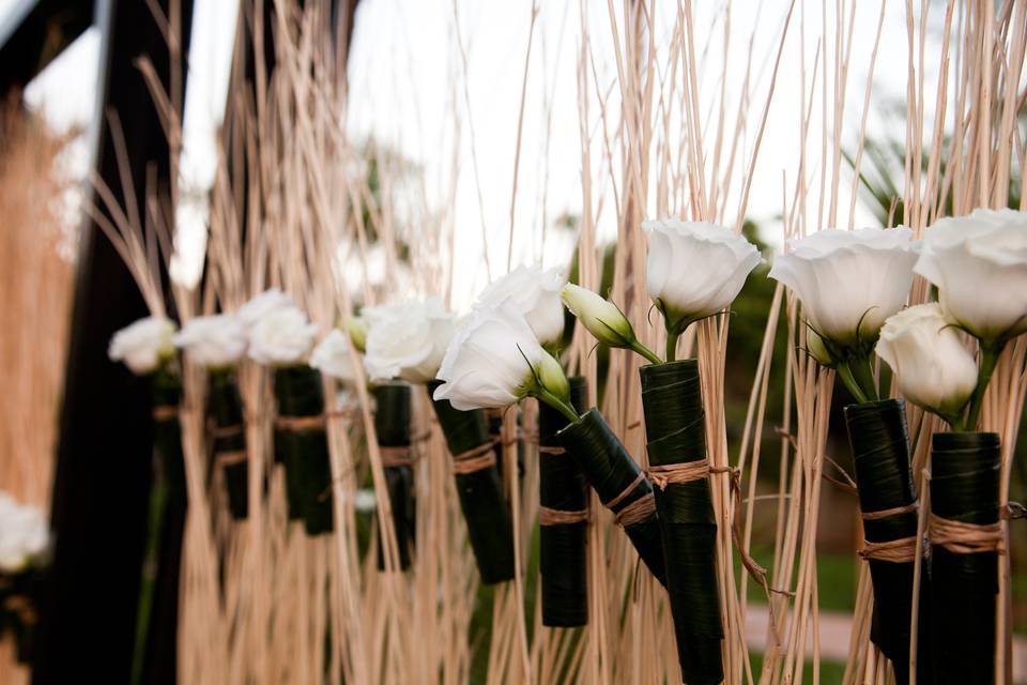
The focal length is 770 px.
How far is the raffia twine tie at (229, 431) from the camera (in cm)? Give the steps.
Edge pixels: (212, 434), (242, 430)
True span ≈ 3.5 cm
Span in the image = √((242 − 212)² + (434 − 430)²) = 30 px
Distance from the camera = focal length × true span / span in the image = 770 × 3.5 / 30 = 89.8 cm
